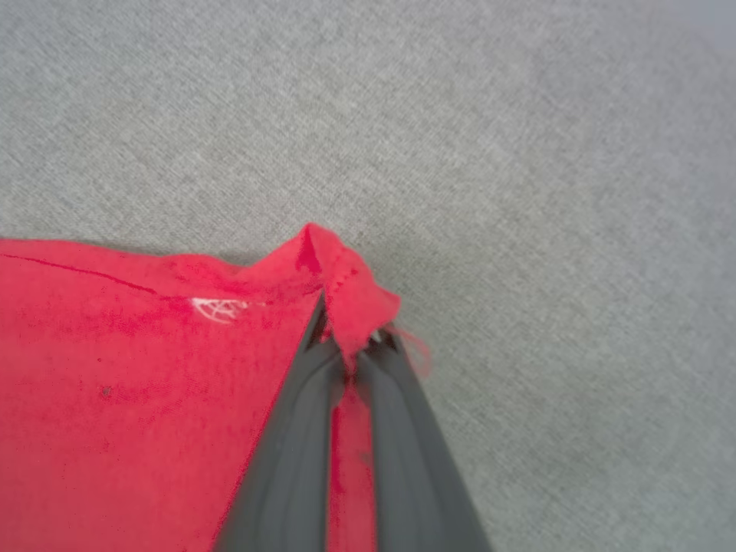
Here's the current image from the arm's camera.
Give me the range from the camera to pixel (391, 30). I need it in centimetres.
15.6
Give me the range from the camera to pixel (724, 487). I need it in centimetres.
16.3
Give me the range from the camera to pixel (192, 356). I need it in centimetres.
13.8
Give me the range from the camera to pixel (445, 59). I need it in centimetres.
15.8
